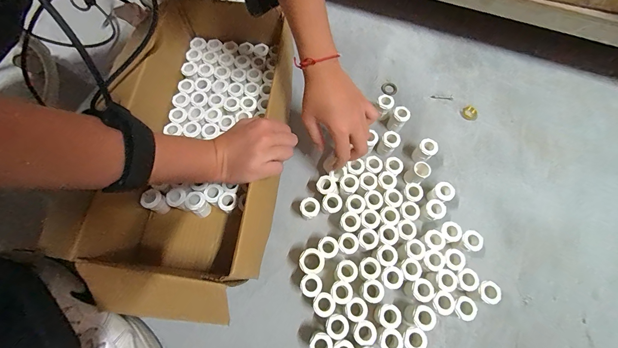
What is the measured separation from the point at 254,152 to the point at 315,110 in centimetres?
8.8

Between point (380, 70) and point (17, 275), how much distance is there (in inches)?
21.30

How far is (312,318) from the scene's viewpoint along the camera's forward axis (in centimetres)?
36.5

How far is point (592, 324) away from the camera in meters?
0.36

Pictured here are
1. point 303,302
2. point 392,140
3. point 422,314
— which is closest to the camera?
point 422,314

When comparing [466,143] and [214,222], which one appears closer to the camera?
[214,222]

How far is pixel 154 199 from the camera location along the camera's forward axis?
37.8 cm

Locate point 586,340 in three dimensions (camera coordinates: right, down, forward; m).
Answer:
(0.344, 0.207, 0.357)

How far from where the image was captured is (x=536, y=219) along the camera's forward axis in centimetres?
41.2

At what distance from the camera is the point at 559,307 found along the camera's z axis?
0.37m

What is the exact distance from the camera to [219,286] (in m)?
0.28

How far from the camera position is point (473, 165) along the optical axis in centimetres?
44.6

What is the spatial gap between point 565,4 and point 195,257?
644mm

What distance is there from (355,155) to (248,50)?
0.868 ft

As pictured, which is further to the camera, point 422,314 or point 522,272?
point 522,272

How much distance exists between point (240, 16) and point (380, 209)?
368mm

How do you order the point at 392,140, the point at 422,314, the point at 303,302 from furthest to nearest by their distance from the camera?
the point at 392,140, the point at 303,302, the point at 422,314

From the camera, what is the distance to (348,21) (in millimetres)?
545

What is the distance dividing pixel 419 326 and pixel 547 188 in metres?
0.29

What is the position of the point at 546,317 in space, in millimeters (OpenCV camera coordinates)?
(302, 182, 364)

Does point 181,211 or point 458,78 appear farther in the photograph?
point 458,78

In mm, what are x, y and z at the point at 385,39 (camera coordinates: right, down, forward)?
(145, -255, 543)

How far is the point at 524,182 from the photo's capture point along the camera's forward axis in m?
0.43
